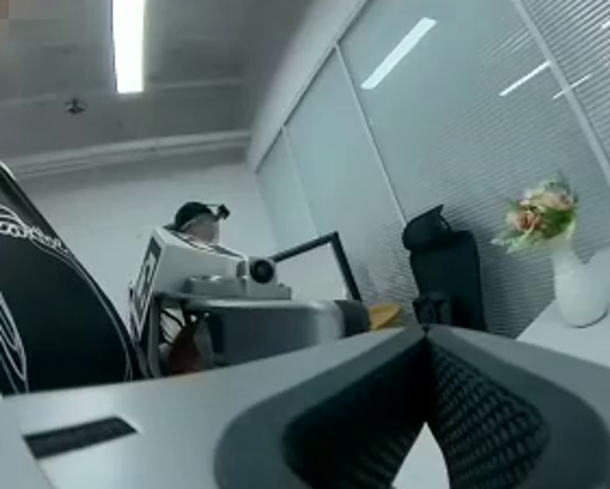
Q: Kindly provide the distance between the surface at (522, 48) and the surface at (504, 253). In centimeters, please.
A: About 88.6 cm apart.
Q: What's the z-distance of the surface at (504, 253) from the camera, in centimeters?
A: It's 126.5 cm away.
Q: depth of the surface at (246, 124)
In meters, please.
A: The depth is 3.963 m.
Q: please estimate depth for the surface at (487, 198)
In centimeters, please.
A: The surface at (487, 198) sits about 126.0 cm away.
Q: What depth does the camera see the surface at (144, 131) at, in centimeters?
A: Close to 388.7 cm.
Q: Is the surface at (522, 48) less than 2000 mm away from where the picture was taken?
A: Yes.
